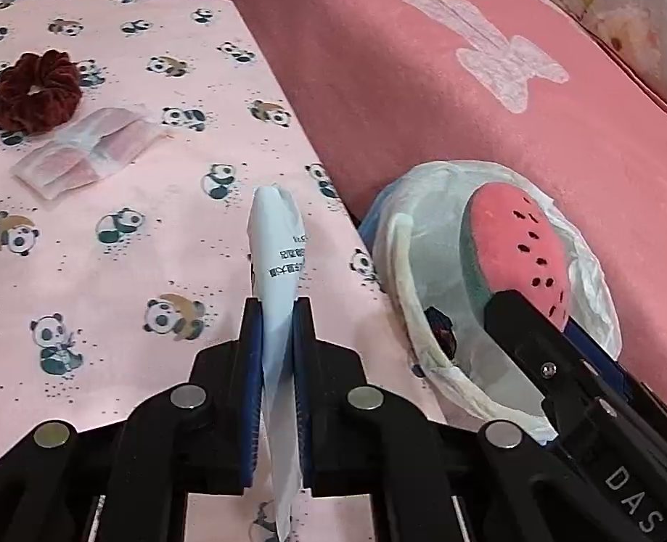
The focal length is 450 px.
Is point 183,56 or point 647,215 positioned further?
point 647,215

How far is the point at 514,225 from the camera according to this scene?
16.5cm

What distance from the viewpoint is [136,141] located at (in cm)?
28.2

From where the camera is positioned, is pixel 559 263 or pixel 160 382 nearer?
pixel 559 263

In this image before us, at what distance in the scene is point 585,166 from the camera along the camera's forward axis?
1.528 feet

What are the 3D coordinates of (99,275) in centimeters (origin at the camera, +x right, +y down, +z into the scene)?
(-13.7, 0.6, 23.9)

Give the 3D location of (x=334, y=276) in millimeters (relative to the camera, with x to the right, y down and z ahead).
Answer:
(1, 3, 305)

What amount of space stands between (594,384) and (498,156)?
1.225ft

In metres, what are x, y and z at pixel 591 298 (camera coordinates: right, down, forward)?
(0.253, 0.037, 0.388)

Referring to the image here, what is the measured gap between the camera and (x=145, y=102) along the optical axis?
1.026ft

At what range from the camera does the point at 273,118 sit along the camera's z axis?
0.36 metres

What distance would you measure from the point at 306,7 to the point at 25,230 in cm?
44.1

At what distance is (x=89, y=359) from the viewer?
0.21m

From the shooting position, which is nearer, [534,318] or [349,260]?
[534,318]

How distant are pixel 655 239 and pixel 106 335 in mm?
589

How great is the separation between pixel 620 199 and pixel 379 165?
0.32 metres

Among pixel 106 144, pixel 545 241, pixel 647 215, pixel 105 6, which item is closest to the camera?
pixel 545 241

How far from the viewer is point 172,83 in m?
0.33

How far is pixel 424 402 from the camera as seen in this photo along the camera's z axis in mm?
284

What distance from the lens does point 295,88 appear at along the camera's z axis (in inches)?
22.76

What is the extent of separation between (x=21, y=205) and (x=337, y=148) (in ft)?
1.36

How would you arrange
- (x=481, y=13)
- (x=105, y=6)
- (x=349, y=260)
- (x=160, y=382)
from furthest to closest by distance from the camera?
(x=481, y=13)
(x=105, y=6)
(x=349, y=260)
(x=160, y=382)

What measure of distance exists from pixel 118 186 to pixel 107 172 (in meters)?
0.01
